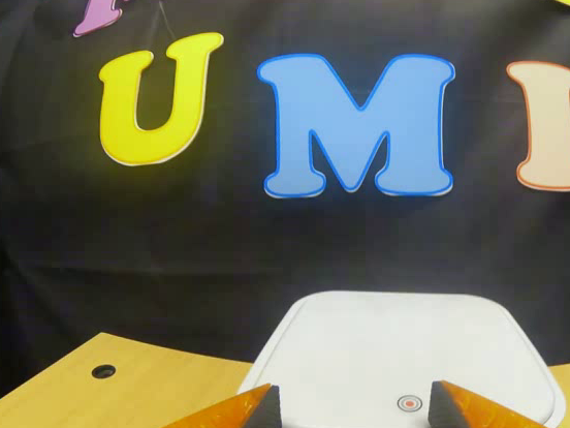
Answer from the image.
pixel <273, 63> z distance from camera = 56.3 cm.
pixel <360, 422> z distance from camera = 13.8 cm.
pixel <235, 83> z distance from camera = 58.6 cm.
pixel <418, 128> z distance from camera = 52.4 cm.
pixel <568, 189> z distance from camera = 46.4 cm.
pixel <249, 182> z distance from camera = 60.6 cm.
